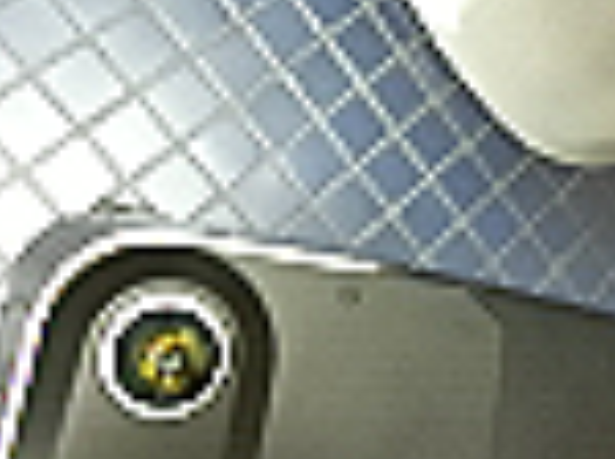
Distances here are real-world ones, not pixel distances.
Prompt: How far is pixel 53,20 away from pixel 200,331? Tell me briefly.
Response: About 36.9 centimetres apart.

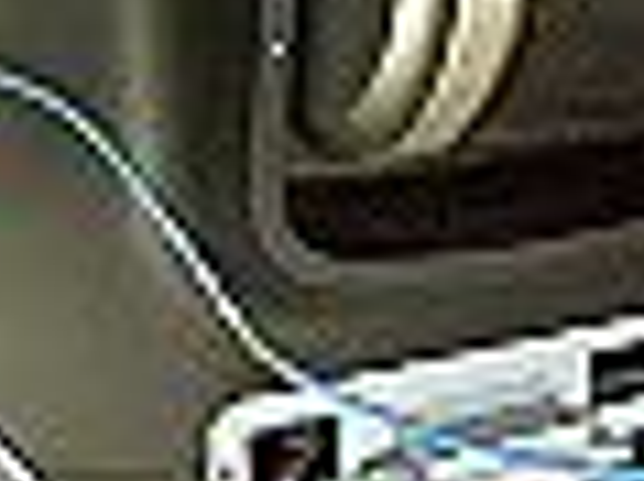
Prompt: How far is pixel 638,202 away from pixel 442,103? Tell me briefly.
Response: About 16.3 centimetres apart.

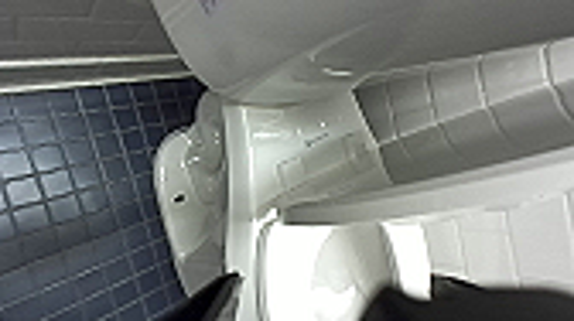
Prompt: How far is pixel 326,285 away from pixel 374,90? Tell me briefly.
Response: About 39.4 centimetres apart.

